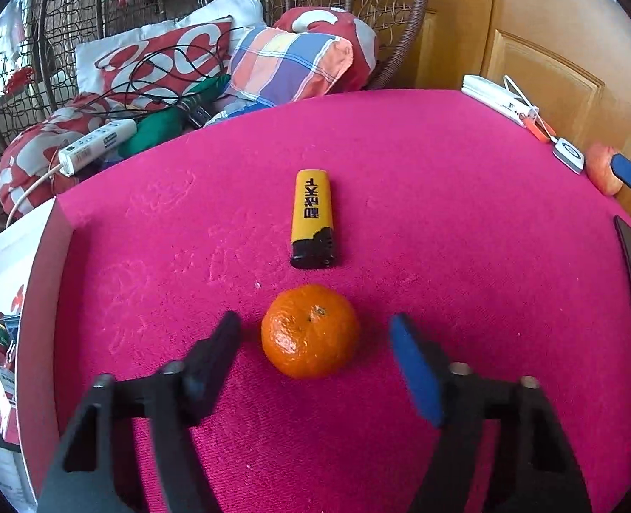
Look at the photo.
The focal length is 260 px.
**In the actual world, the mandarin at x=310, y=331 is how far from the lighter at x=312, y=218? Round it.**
It's about 3 inches.

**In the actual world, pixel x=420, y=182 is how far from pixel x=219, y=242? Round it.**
It's about 6 inches.

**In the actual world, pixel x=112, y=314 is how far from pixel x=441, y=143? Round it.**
It's about 13 inches.

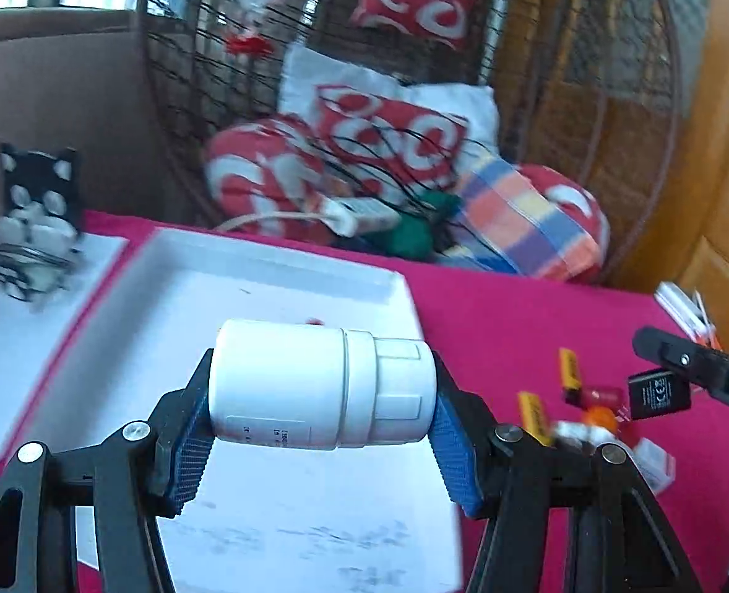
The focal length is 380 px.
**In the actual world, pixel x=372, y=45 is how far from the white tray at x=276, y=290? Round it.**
It's about 33 inches.

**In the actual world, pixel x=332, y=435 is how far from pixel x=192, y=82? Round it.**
It's about 25 inches.

